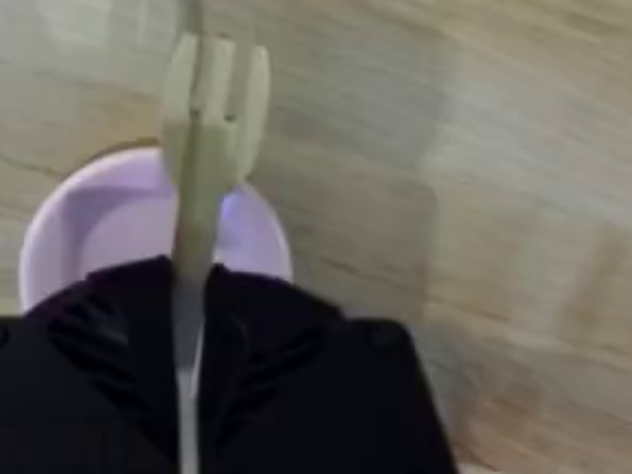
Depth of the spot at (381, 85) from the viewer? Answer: 9.2 inches.
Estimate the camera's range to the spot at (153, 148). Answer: 8.5 inches.
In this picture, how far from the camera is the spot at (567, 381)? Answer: 11.0 inches.
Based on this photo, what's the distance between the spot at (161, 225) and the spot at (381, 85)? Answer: 3.0 inches.
